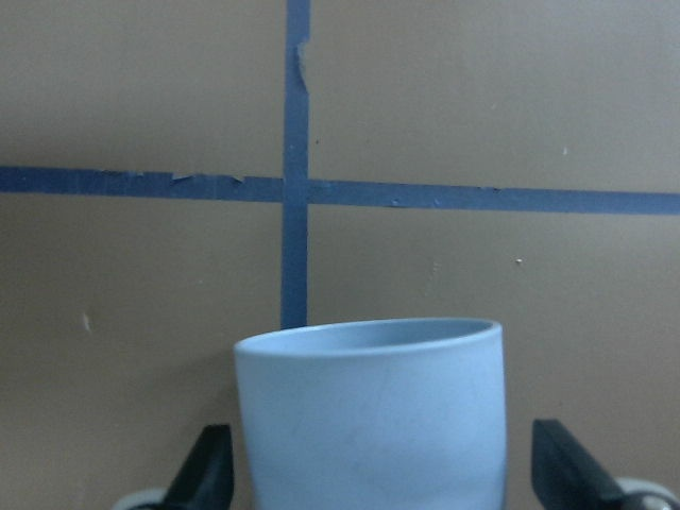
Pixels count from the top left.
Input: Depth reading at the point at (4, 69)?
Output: 18.1 cm
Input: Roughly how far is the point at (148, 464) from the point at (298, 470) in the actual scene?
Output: 7.0 cm
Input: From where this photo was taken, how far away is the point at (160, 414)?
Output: 17.3 cm
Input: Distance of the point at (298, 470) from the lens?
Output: 13.1 cm
